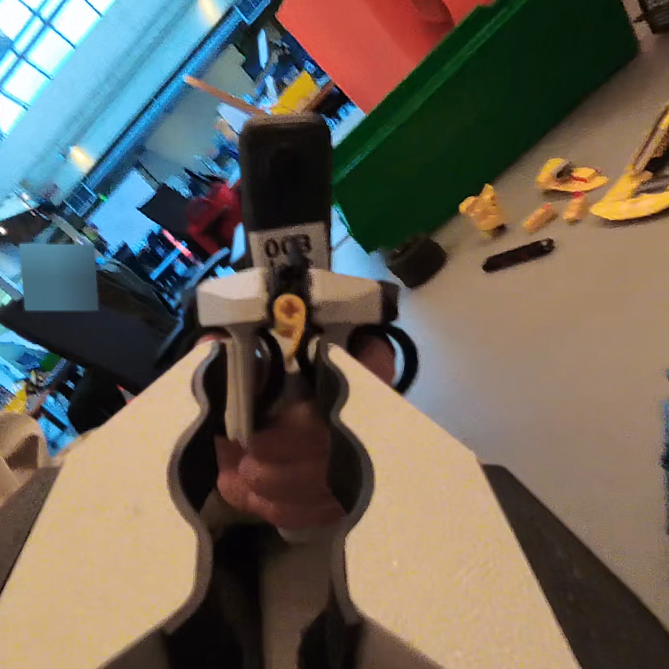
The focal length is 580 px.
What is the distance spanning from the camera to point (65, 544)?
7.3cm

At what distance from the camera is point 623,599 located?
0.072 metres

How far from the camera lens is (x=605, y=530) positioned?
0.220 metres

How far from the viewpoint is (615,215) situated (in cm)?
37.5

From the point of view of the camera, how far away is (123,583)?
69mm

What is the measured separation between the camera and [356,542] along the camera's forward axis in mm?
78

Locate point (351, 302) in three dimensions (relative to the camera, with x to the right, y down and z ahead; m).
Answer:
(0.003, -0.008, 0.182)

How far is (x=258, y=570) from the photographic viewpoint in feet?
1.152

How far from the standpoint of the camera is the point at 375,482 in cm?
8.9

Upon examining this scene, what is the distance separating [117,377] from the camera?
1.209 meters
